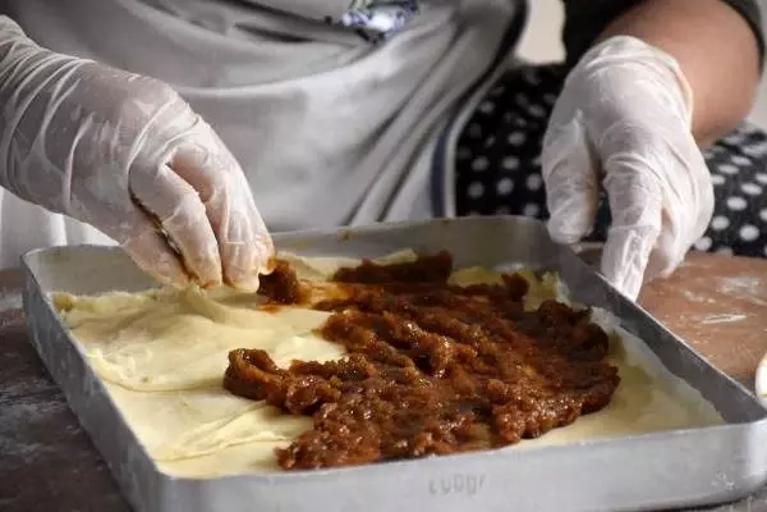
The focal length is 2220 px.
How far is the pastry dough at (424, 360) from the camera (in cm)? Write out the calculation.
Opposite edges: (52, 298), (716, 419)
Actual size ≈ 37.7 cm
Size in the image = √((716 - 52)² + (419 - 298)²) = 675 px
Depth = focal length × actual size / size in the image = 2220 × 37.7 / 675 = 124.0 cm
